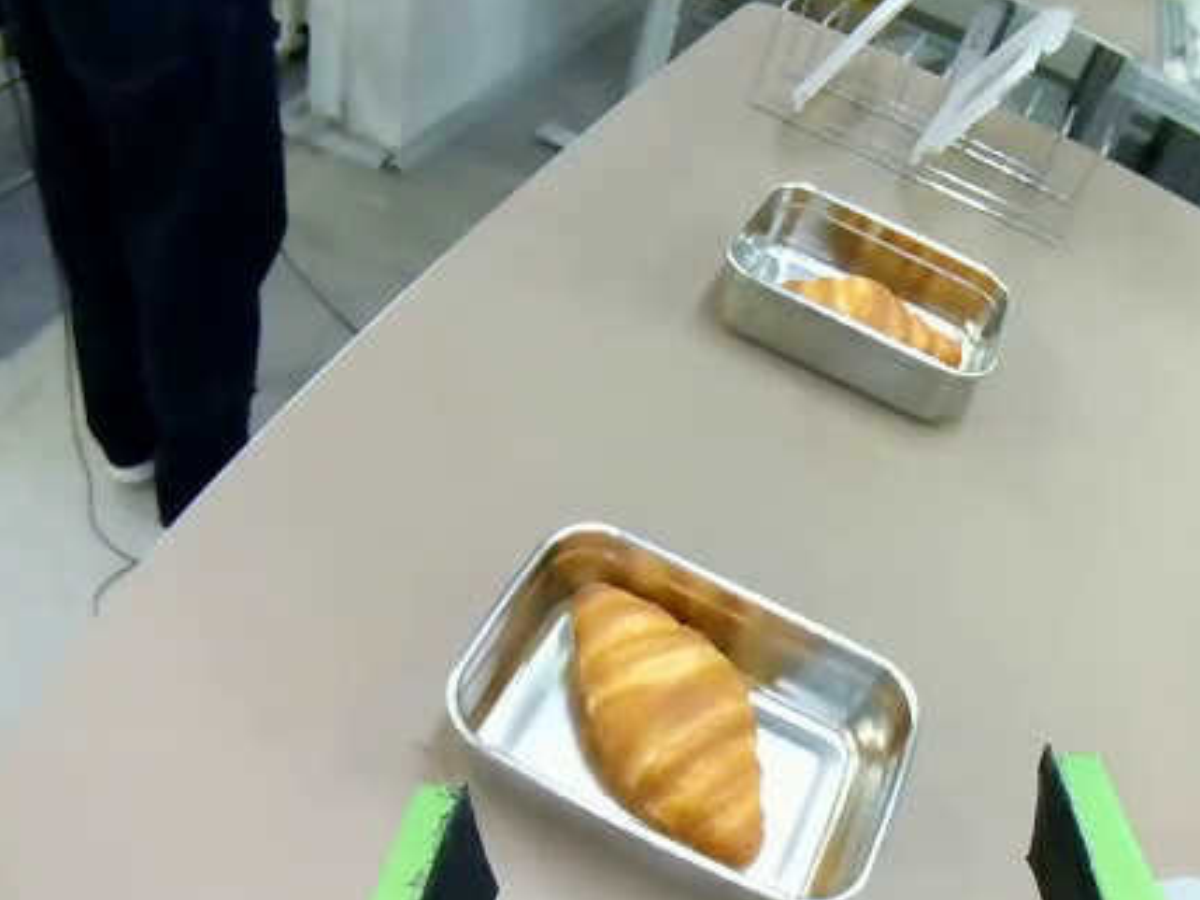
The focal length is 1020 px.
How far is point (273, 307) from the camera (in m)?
1.779
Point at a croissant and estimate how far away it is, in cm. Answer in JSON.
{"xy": [665, 705], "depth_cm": 42.4}
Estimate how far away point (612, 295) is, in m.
0.650
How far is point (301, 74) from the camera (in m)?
2.304
